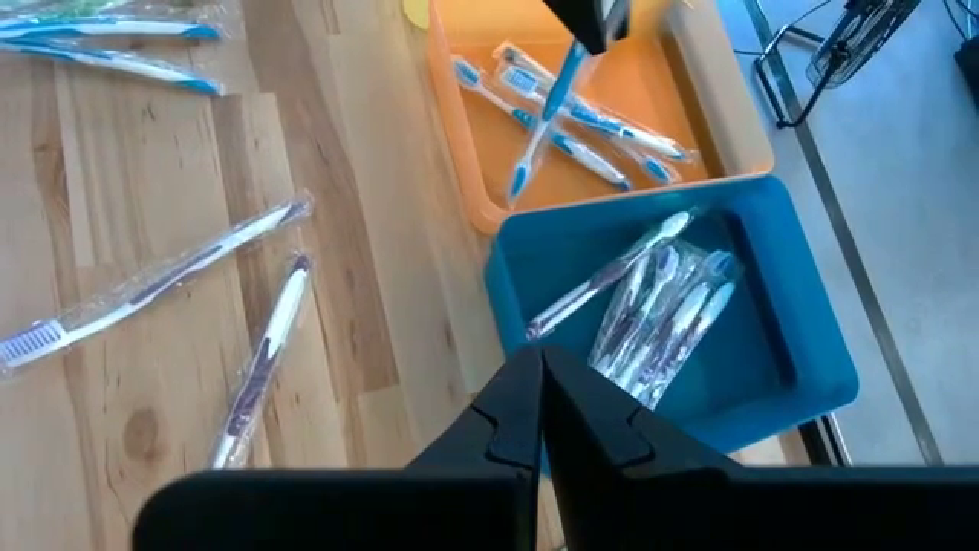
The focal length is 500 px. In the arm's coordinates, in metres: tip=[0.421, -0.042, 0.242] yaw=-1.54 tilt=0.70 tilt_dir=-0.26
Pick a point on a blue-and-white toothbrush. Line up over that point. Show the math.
Blue-and-white toothbrush: pixel (467, 69)
Spot straight below the gripper: (429, 409)
Offset right in the picture ~ 0.014 m
Offset up in the picture ~ 0.259 m
Picture right, in the arm's axes = (cos(yaw), sin(yaw)) = (cos(-1.54), sin(-1.54)) = (0.031, -1.000)
Picture up, in the arm's axes = (-sin(yaw), cos(yaw)) = (1.000, 0.031)
Move = offset right * picture right + offset up * picture up = 0.014 * (0.031, -1.000) + 0.259 * (1.000, 0.031) = (0.259, -0.006) m
New position = tip + move = (0.421, -0.042) + (0.259, -0.006) = (0.680, -0.048) m
Distance to move = sqrt(0.259**2 + (-0.006)**2) = 0.259 m
Already lined up (within 0.02 m)? 0.259 >= 0.02, so no
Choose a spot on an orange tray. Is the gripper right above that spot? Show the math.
Orange tray: pixel (667, 81)
Spot straight below the gripper: (429, 409)
Offset right in the picture ~ 0.212 m
Offset up in the picture ~ 0.306 m
Picture right, in the arm's axes = (cos(yaw), sin(yaw)) = (cos(-1.54), sin(-1.54)) = (0.031, -1.000)
Picture up, in the arm's axes = (-sin(yaw), cos(yaw)) = (1.000, 0.031)
Move = offset right * picture right + offset up * picture up = 0.212 * (0.031, -1.000) + 0.306 * (1.000, 0.031) = (0.313, -0.203) m
New position = tip + move = (0.421, -0.042) + (0.313, -0.203) = (0.734, -0.245) m
Distance to move = sqrt(0.313**2 + (-0.203)**2) = 0.373 m
Lined up (within 0.02 m)? 0.373 >= 0.02, so no
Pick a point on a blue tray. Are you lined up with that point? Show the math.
Blue tray: pixel (767, 375)
Spot straight below the gripper: (429, 409)
Offset right in the picture ~ 0.283 m
Offset up in the picture ~ 0.032 m
Picture right, in the arm's axes = (cos(yaw), sin(yaw)) = (cos(-1.54), sin(-1.54)) = (0.031, -1.000)
Picture up, in the arm's axes = (-sin(yaw), cos(yaw)) = (1.000, 0.031)
Move = offset right * picture right + offset up * picture up = 0.283 * (0.031, -1.000) + 0.032 * (1.000, 0.031) = (0.041, -0.282) m
New position = tip + move = (0.421, -0.042) + (0.041, -0.282) = (0.462, -0.324) m
Distance to move = sqrt(0.041**2 + (-0.282)**2) = 0.285 m
Lined up (within 0.02 m)? 0.285 >= 0.02, so no
